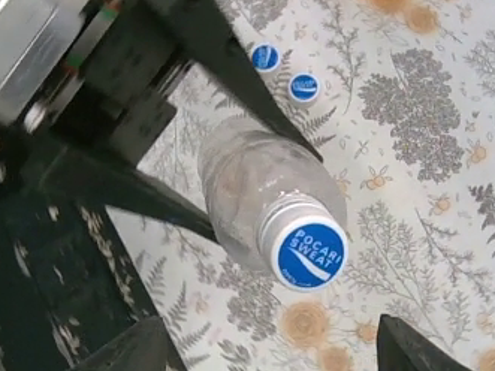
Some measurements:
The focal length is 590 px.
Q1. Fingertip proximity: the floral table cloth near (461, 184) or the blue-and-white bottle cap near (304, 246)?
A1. The blue-and-white bottle cap

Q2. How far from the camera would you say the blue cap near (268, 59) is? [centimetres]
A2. 54.3 cm

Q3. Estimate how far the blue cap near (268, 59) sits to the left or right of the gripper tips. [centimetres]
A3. Left 0.9 cm

